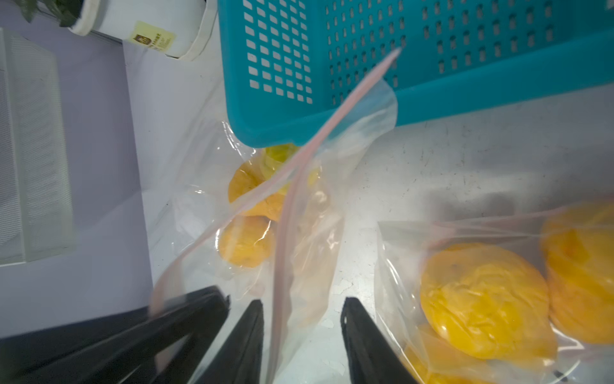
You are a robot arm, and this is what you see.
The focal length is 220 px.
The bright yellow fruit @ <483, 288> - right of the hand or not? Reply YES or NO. YES
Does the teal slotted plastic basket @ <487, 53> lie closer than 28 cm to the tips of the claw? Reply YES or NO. YES
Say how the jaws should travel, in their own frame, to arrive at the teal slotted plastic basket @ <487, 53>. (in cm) Move 14.1 cm right, 10.0 cm up and 13.1 cm forward.
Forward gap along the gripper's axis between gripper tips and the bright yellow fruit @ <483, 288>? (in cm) I'd say 2.9 cm.
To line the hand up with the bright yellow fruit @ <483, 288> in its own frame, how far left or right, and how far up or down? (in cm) Aligning the claw with the bright yellow fruit @ <483, 288> in the gripper frame takes 10.8 cm right and 2.1 cm down.
